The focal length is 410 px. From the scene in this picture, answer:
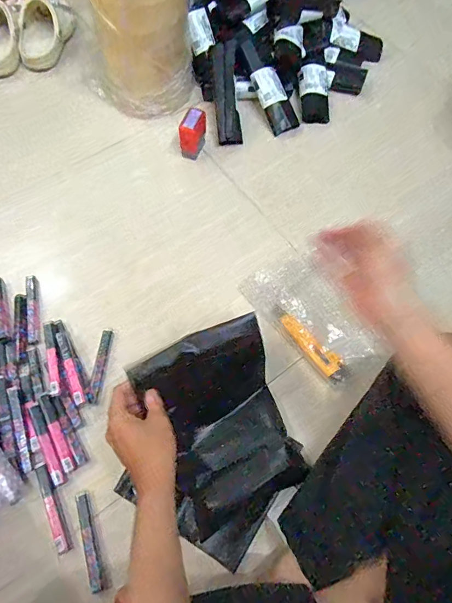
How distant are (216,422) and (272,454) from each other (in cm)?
9.6

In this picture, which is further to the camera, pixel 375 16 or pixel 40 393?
pixel 375 16

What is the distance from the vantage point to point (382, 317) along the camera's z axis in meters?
0.46

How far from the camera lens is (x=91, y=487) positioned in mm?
600

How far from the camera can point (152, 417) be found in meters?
0.51

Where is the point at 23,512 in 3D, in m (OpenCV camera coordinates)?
(-0.286, 0.300, 0.577)

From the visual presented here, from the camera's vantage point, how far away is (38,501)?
0.59m

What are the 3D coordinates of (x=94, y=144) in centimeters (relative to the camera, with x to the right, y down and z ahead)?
(-29.5, -35.2, 91.6)

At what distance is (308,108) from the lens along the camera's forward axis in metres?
0.92

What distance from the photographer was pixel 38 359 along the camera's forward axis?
66.8 centimetres

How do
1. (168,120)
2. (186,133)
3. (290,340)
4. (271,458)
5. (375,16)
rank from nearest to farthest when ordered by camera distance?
1. (271,458)
2. (290,340)
3. (186,133)
4. (168,120)
5. (375,16)

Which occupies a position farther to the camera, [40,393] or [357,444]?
[40,393]

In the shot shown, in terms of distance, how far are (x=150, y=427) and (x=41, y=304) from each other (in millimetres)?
343

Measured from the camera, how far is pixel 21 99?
3.124 ft

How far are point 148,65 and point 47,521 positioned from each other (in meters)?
0.82

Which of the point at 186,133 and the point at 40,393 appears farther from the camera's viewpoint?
the point at 186,133

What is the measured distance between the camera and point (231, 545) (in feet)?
1.89

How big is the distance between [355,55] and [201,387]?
0.88 meters

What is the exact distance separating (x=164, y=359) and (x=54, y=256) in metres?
0.34

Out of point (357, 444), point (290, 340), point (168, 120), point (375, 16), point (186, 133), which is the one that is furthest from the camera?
point (375, 16)

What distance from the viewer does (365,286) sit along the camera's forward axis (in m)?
0.47

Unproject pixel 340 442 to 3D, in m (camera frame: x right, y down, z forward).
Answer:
(0.159, 0.196, 0.567)

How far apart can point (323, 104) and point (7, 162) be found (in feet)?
2.33
